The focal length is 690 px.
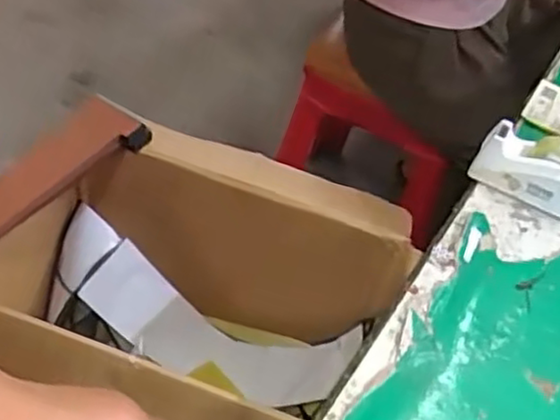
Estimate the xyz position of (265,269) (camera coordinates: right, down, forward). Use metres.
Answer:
(-0.019, 0.078, 0.901)

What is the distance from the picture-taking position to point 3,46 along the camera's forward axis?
1847mm

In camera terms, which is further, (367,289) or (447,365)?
(367,289)

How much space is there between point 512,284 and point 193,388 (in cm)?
33.0

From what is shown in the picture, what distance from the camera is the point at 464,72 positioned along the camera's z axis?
42.21 inches

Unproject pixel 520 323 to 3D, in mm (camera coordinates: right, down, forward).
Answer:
(226, 107, 661)

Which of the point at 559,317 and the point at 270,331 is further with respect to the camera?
the point at 270,331

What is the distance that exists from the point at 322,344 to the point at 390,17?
0.511m

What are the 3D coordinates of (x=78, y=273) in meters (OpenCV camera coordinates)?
(-0.266, 0.084, 0.892)

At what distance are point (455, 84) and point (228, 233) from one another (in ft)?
1.482

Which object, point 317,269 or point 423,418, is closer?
point 423,418

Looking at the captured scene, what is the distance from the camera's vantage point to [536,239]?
73.5 centimetres

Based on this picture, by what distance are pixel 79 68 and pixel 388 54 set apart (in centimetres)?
100.8

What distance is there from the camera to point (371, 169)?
160.3 centimetres

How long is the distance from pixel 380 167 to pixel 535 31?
1.660ft

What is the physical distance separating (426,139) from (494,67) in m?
0.151

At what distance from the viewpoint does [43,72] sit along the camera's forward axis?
5.943 feet

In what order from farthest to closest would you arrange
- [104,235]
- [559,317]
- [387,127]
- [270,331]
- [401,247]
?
[387,127] > [270,331] > [104,235] > [401,247] > [559,317]

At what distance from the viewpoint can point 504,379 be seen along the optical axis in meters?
0.620

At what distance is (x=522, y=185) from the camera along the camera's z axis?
0.761m

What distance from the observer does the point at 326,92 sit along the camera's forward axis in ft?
3.947

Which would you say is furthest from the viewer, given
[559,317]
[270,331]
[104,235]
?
[270,331]

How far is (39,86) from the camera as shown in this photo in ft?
5.905
